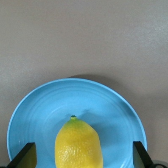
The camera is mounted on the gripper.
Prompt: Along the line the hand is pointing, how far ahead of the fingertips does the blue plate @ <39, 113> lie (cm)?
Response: 8.0 centimeters

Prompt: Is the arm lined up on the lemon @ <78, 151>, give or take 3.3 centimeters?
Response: yes

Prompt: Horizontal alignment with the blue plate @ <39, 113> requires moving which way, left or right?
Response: left

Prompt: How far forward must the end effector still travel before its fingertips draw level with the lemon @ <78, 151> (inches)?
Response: 0.9 inches

